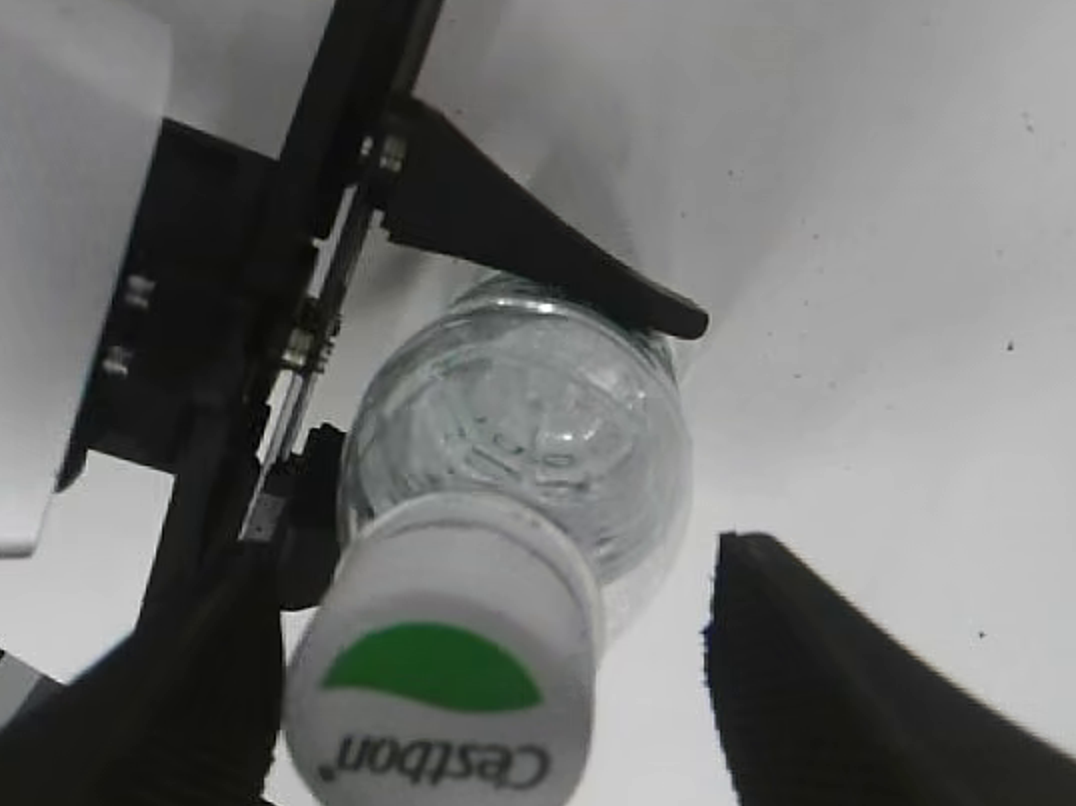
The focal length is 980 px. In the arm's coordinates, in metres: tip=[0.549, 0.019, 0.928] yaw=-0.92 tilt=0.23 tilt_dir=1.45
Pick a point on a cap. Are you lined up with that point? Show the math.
Cap: at (441, 697)
Spot straight below the gripper: (499, 610)
Offset right in the image ≈ -0.001 m
Offset up in the image ≈ 0.006 m (measured parallel to the ground, though from here the point appears below the landing spot)
Image right, in the arm's axes = (cos(yaw), sin(yaw)) = (cos(-0.92), sin(-0.92)) = (0.606, -0.796)
Image up, in the arm's axes = (-sin(yaw), cos(yaw)) = (0.796, 0.606)
Move = offset right · image right + offset up · image up = -0.001 · (0.606, -0.796) + 0.006 · (0.796, 0.606) = (0.004, 0.004) m
New position = tip + move = (0.549, 0.019) + (0.004, 0.004) = (0.553, 0.023) m
Distance to move = √(0.004² + 0.004²) = 0.006 m
Lined up (within 0.02 m)? 0.006 < 0.02, so yes
